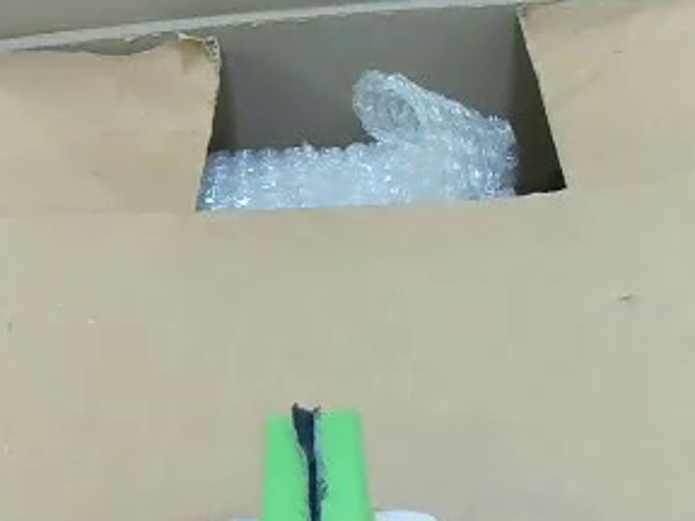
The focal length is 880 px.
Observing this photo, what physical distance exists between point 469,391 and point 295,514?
0.069 m

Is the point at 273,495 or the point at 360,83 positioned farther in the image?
the point at 360,83

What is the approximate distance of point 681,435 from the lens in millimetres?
169

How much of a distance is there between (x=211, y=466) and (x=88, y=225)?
90mm

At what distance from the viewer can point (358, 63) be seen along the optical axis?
340 mm

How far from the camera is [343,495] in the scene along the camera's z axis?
0.410 feet

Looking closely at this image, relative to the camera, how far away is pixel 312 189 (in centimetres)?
30.1

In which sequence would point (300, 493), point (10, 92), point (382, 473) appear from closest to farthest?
point (300, 493), point (382, 473), point (10, 92)

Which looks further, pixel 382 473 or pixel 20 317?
pixel 20 317

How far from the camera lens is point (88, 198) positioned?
0.258m

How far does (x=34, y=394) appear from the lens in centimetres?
18.7

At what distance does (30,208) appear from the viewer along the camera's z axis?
0.840 feet

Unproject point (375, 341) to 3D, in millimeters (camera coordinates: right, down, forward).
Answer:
(6, 18, 193)

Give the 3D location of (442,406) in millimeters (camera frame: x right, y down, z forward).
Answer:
(20, 30, 179)

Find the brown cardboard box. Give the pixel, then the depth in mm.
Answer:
(283,375), 188 mm

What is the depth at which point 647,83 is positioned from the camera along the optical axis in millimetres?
274

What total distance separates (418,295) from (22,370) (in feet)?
0.307

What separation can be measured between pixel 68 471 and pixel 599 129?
180 millimetres
